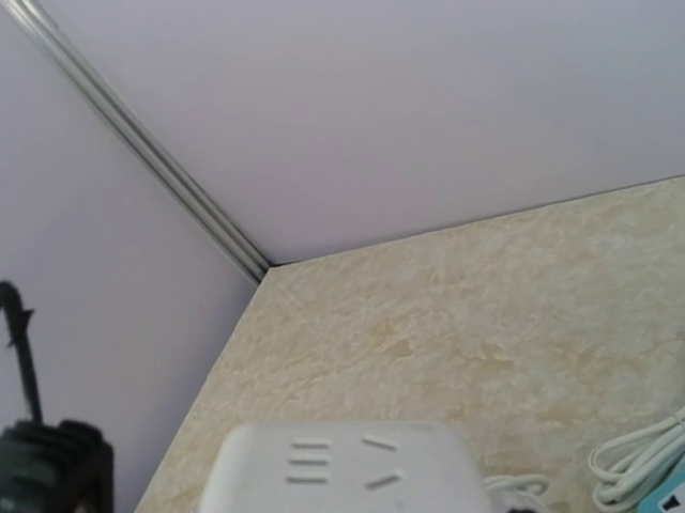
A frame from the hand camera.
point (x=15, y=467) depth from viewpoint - 10.9 cm
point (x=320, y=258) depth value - 84.4 cm
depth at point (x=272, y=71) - 63.3 cm
